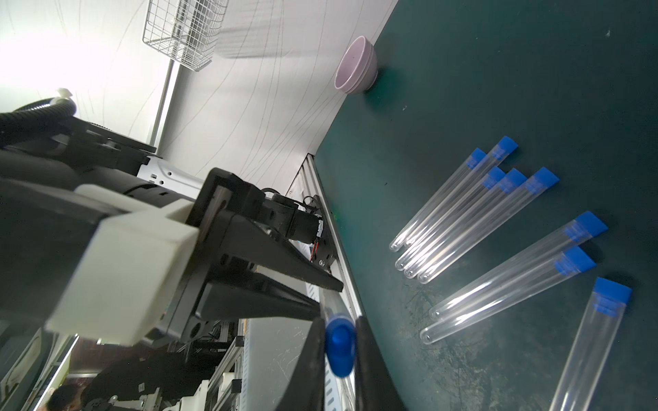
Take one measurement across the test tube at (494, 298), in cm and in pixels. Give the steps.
Physical size ≈ 15.7 cm
Endpoints: (419, 334), (587, 255)
Apparent size = √((587 - 419)² + (334 - 255)²) = 186 px
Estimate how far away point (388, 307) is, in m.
0.30
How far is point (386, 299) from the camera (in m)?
0.31
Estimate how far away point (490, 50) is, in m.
0.30
